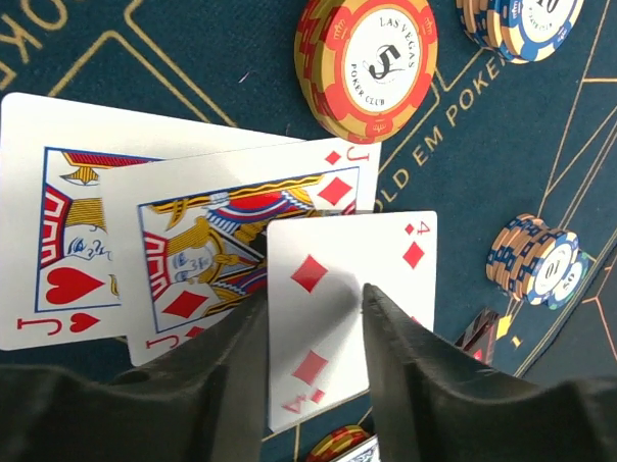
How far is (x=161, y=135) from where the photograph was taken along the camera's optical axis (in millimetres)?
110

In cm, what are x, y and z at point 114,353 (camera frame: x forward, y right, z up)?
(12.7, -5.6, -3.5)

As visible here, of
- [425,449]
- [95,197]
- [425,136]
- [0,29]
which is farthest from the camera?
[425,136]

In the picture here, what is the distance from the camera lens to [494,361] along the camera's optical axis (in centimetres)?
27.9

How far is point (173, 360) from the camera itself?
0.275ft

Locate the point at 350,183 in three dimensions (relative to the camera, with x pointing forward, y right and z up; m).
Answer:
(0.147, 0.014, 0.016)

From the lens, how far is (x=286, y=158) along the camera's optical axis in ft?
0.431

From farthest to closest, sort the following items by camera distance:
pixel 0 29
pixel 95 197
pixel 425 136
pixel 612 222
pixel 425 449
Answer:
pixel 612 222 → pixel 425 136 → pixel 95 197 → pixel 0 29 → pixel 425 449

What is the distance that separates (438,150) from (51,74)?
127 millimetres

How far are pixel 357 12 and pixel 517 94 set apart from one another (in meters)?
0.104

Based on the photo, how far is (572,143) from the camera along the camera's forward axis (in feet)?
0.722

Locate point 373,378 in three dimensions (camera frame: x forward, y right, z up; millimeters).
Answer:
(118, 18, -40)

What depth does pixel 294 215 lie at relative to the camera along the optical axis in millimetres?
139

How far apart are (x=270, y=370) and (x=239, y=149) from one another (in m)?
0.068

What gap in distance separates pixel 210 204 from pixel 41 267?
0.144ft

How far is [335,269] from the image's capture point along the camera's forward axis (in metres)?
0.146

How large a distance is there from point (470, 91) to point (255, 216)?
0.095 m

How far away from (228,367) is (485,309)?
7.78 inches

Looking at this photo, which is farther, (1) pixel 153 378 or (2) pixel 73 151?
(2) pixel 73 151

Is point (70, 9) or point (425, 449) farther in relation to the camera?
point (70, 9)

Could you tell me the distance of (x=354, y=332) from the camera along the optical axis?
158 millimetres

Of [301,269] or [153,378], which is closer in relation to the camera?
[153,378]

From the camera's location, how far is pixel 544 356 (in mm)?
335
